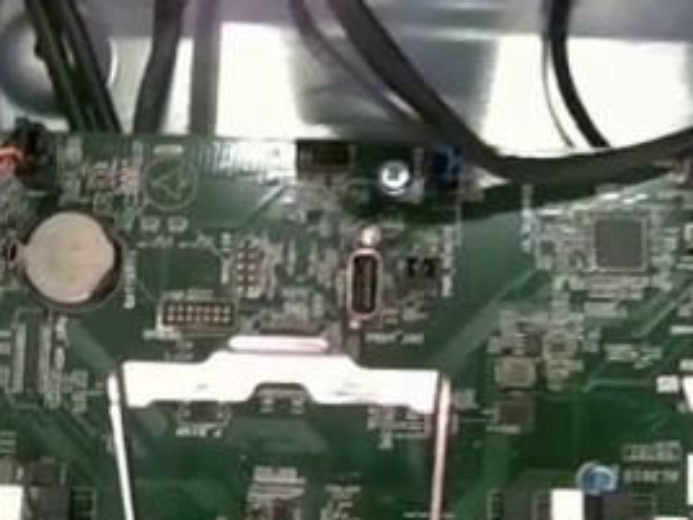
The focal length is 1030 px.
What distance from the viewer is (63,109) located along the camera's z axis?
0.251 m

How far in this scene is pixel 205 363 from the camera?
228mm

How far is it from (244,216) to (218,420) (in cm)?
4.6

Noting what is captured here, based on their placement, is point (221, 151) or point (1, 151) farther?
point (221, 151)

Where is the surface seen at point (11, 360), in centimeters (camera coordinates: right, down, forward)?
(-7.4, 2.3, 22.9)

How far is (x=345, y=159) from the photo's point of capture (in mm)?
235

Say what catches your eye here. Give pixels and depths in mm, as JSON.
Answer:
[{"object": "cpu cover", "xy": [285, 371], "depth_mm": 228}]

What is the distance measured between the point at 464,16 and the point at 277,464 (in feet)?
0.390

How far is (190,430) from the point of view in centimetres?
22.6

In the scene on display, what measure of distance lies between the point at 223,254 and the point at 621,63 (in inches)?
4.27

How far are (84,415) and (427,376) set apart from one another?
77 millimetres

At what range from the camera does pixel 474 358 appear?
0.229 m

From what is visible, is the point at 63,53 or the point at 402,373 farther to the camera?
the point at 63,53

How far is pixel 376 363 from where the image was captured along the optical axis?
228 millimetres

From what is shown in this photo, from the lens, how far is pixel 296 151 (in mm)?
239

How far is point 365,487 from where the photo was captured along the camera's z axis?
22.3cm

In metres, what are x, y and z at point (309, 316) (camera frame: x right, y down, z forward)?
(-0.008, 0.013, 0.231)
